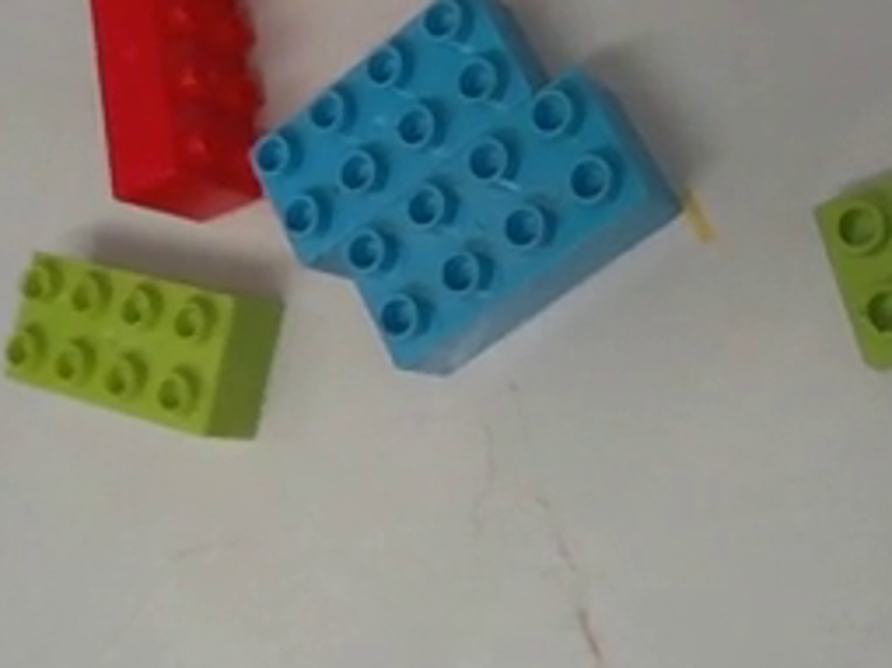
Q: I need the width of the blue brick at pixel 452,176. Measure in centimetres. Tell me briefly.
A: Edge to edge, the blue brick at pixel 452,176 spans 3.4 centimetres.
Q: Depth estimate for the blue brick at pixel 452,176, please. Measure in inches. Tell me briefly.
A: The camera is separated from the blue brick at pixel 452,176 by 10.9 inches.
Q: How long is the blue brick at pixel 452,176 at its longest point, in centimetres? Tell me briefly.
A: The real-world length of the blue brick at pixel 452,176 comes to approximately 6.4 centimetres.
